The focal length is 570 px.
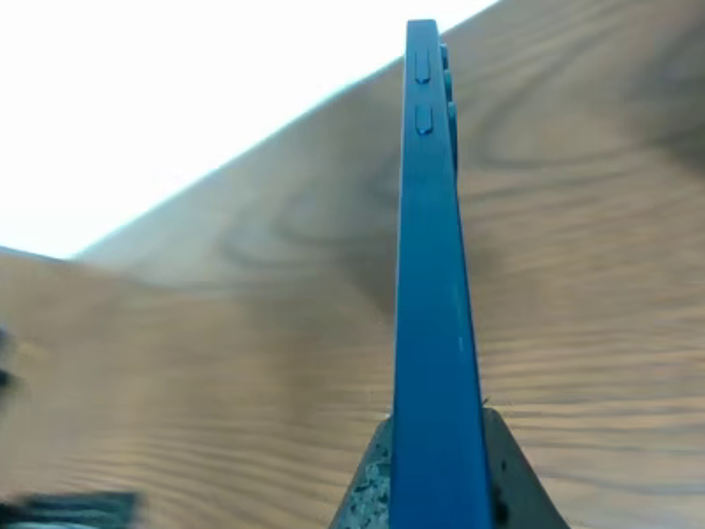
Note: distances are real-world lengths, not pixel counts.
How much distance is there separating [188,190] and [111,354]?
212mm

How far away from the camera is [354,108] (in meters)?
0.457

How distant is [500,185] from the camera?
32.9 centimetres

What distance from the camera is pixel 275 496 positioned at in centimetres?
41.1

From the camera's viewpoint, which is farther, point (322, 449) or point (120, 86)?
point (120, 86)

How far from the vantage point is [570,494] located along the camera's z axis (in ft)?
0.830

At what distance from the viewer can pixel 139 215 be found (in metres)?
0.742

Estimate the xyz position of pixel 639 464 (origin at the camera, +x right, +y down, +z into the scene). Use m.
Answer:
(0.124, 0.087, 0.233)

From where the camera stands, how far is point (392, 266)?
379 mm

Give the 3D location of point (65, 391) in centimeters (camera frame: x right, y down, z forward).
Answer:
(-35.9, 16.0, 77.3)

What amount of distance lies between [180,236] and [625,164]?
0.487m

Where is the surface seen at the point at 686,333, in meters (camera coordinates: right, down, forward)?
(0.145, 0.030, 0.231)

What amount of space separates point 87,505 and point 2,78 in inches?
16.47

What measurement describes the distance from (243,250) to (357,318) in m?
0.178

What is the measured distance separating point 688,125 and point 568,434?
158 mm

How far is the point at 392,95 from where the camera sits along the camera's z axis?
0.424 metres

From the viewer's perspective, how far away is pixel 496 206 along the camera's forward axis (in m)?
0.327

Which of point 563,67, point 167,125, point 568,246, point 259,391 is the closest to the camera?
point 568,246

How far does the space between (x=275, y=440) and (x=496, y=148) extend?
0.260m

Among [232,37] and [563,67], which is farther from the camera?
[232,37]

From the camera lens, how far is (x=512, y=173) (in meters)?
0.324

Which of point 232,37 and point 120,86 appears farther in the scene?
point 120,86

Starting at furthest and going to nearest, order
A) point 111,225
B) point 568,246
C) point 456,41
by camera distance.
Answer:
point 111,225
point 456,41
point 568,246
